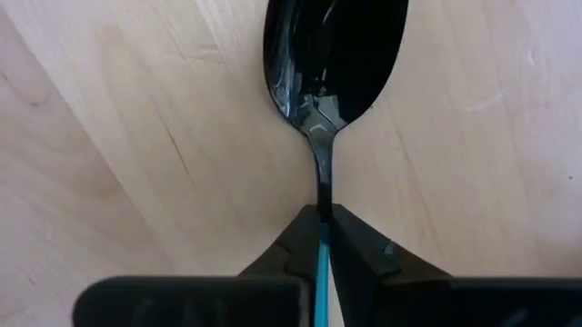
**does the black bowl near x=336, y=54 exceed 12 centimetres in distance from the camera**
no

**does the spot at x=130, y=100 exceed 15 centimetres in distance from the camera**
no

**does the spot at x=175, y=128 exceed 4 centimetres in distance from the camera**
yes

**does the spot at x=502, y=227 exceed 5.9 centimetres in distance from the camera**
yes

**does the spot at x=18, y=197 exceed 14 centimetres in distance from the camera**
no

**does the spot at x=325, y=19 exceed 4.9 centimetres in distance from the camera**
yes

